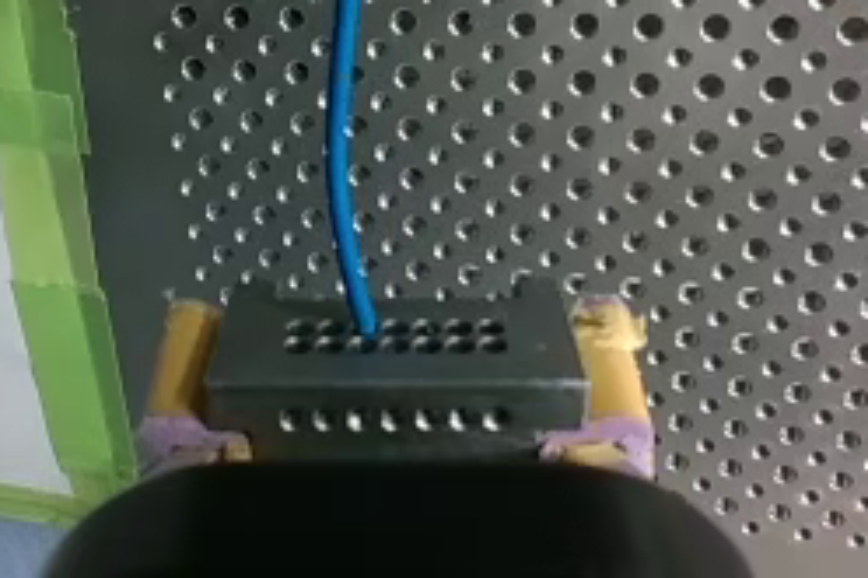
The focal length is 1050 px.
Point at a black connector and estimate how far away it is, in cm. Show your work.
Pixel: (393, 387)
Edges: (206, 379), (577, 365)
Span in pixels = sqrt((577 - 206)^2 + (379 - 365)^2) = 371 px
Physical span ≈ 3.9 cm
Depth = focal length * physical span / span in pixels = 1050 * 3.9 / 371 = 11.0 cm
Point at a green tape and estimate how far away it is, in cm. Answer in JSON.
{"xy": [26, 89], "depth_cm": 40.1}
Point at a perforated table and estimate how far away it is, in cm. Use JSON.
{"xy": [775, 89], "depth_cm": 33.8}
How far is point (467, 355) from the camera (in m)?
0.11
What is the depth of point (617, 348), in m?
0.12
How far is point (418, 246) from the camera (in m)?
0.40
